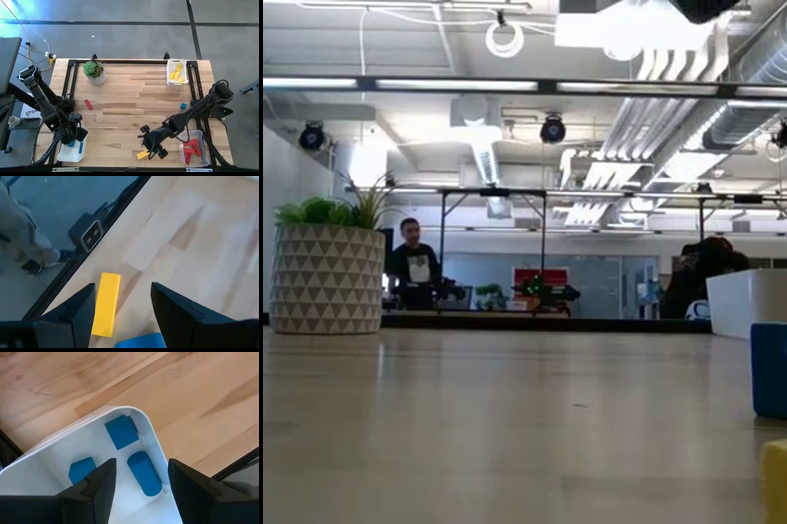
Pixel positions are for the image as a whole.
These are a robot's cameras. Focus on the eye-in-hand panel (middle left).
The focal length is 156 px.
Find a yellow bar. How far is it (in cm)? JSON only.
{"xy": [105, 303], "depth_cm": 22.4}
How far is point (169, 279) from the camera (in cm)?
24.4
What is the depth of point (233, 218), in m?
0.278
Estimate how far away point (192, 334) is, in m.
0.061
